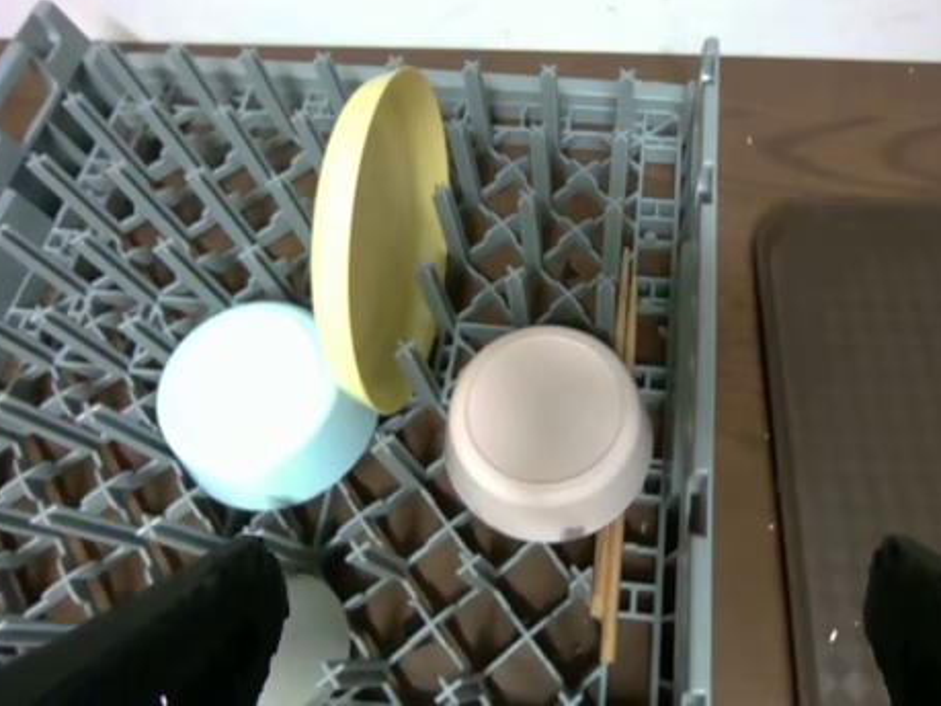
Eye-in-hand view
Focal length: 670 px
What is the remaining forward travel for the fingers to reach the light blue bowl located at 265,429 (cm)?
Roughly 21.7cm.
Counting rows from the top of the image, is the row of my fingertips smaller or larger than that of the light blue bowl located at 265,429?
The row number is larger for the fingertips.
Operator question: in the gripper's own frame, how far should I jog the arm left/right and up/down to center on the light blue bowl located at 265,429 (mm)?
The gripper should go 155mm left and 122mm down.
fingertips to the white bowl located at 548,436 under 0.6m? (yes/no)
Yes.
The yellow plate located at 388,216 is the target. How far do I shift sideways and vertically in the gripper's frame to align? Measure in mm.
Move 97mm left and 28mm down.
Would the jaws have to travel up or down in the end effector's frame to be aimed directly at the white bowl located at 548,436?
Go down.
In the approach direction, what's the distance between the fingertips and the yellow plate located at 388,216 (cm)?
Roughly 28.5cm ahead of the tips.
